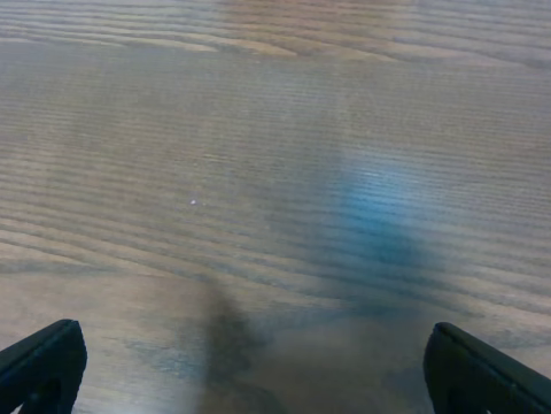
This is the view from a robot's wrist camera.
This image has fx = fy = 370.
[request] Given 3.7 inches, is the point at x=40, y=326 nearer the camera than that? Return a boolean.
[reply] False
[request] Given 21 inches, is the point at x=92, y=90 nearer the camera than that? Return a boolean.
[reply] True
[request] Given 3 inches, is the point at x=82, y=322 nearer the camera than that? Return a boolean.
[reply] False
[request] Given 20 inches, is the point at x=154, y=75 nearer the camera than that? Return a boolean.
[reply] True
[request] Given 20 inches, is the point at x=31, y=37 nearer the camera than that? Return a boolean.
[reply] True
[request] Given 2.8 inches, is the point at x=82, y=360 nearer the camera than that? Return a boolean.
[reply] False
